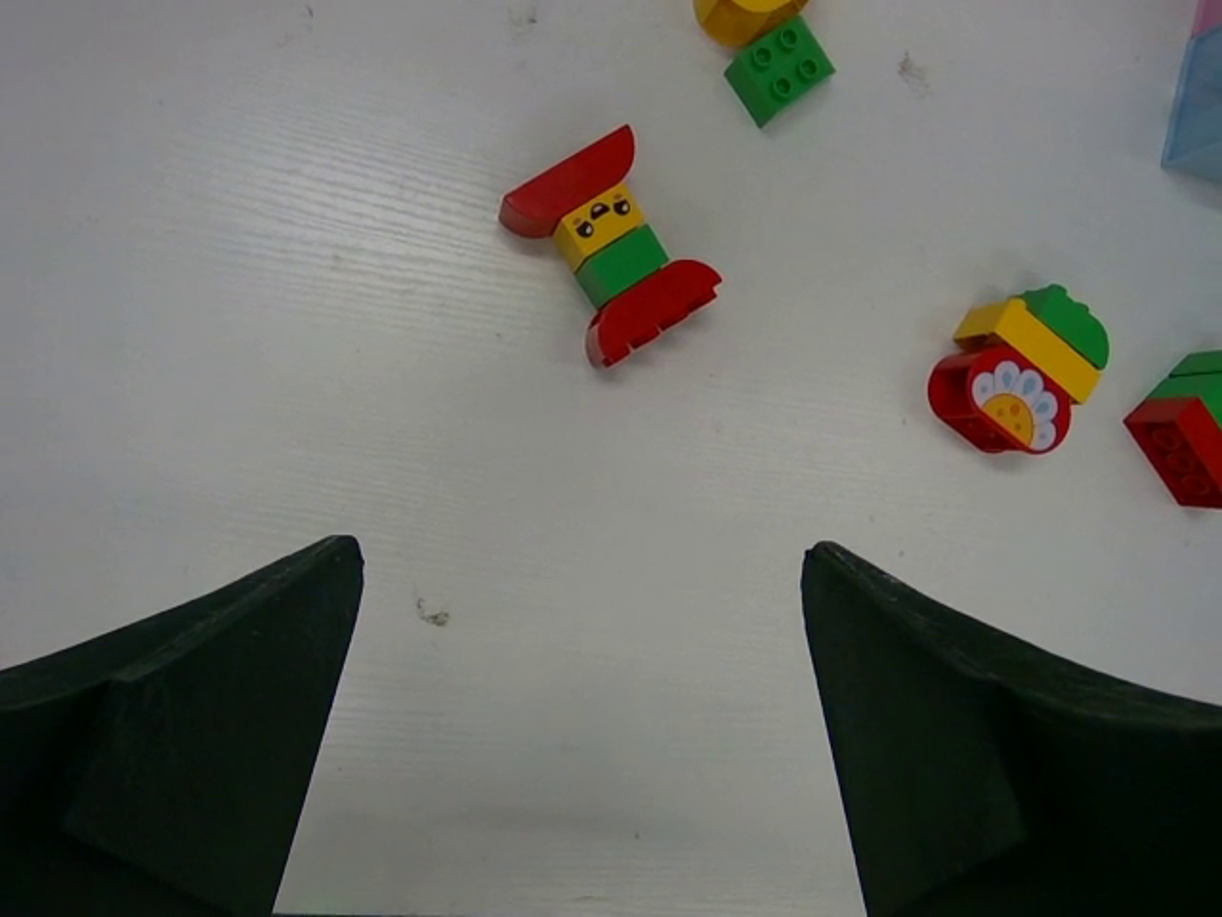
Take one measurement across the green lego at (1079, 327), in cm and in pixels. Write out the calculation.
Physical size ≈ 4.9 cm
Edges: (1035, 291), (1109, 351)
Size in pixels = sqrt((1109 - 1035)^2 + (351 - 291)^2) = 95 px
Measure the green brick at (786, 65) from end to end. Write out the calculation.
Physical size ≈ 4.2 cm
Edges: (739, 97), (818, 44)
Size in pixels = sqrt((818 - 739)^2 + (97 - 44)^2) = 95 px
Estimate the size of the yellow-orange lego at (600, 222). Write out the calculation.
Physical size ≈ 3.8 cm
Edges: (561, 250), (635, 199)
Size in pixels = sqrt((635 - 561)^2 + (250 - 199)^2) = 90 px
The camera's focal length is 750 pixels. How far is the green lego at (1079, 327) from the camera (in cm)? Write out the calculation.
Depth = focal length * physical size / size in pixels = 750 * 4.9 / 95 = 38.7 cm
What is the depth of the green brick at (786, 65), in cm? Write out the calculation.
Depth = focal length * physical size / size in pixels = 750 * 4.2 / 95 = 33.2 cm
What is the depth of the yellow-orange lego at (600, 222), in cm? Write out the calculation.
Depth = focal length * physical size / size in pixels = 750 * 3.8 / 90 = 31.7 cm
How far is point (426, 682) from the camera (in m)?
0.334
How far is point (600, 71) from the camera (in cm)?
34.2
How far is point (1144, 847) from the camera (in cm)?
5.7
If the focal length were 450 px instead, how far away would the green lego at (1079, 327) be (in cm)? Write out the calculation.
Depth = focal length * physical size / size in pixels = 450 * 4.9 / 95 = 23.2 cm
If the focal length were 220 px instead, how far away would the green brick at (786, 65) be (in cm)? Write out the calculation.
Depth = focal length * physical size / size in pixels = 220 * 4.2 / 95 = 9.7 cm
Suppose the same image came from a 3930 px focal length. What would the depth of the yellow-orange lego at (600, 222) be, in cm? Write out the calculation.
Depth = focal length * physical size / size in pixels = 3930 * 3.8 / 90 = 165.9 cm
